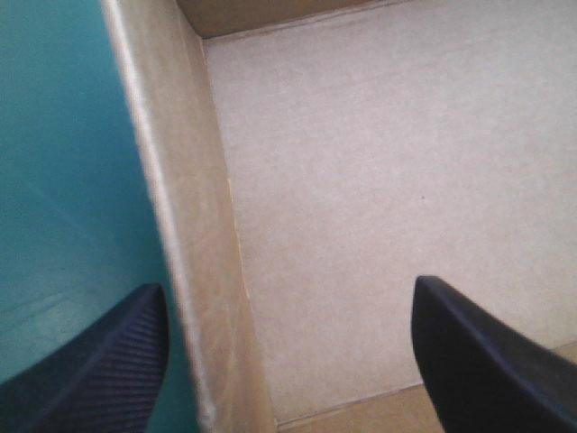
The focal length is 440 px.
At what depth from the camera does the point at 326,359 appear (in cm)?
20.9

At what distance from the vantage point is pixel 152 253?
0.20m

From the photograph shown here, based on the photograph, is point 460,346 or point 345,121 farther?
point 345,121

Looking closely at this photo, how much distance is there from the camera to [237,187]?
199 mm

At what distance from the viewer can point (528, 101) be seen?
0.20m

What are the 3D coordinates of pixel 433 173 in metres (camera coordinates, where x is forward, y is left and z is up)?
(0.203, -0.067, 0.009)

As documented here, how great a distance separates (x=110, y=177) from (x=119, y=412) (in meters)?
0.13

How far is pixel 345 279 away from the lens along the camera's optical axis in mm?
206

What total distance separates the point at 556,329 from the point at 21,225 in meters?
0.25

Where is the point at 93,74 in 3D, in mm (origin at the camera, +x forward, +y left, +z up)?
(193, 82, 52)

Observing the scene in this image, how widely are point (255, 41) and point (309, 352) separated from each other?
0.468ft

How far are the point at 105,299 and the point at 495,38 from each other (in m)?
0.21

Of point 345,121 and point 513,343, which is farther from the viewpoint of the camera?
point 345,121

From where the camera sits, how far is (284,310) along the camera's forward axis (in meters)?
0.21

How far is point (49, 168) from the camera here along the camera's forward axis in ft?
0.64

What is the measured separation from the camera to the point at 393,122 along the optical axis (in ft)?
0.66
